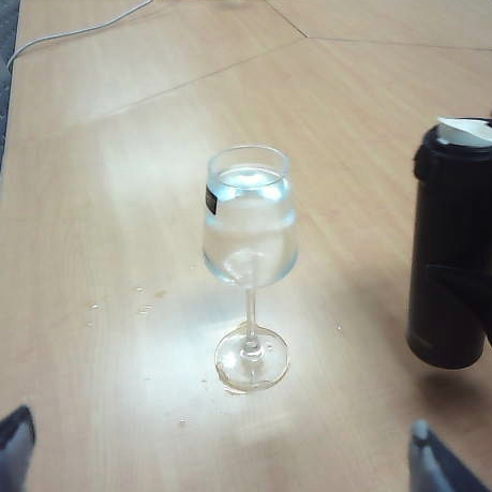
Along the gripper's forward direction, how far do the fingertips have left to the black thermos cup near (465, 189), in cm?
The approach depth from the fingertips to the black thermos cup near (465, 189) is about 24.1 cm.
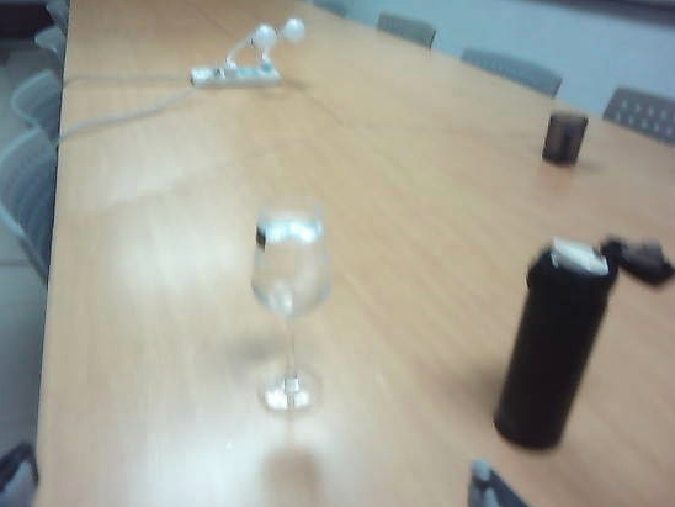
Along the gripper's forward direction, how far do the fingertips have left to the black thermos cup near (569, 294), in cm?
The approach depth from the fingertips to the black thermos cup near (569, 294) is about 30.1 cm.
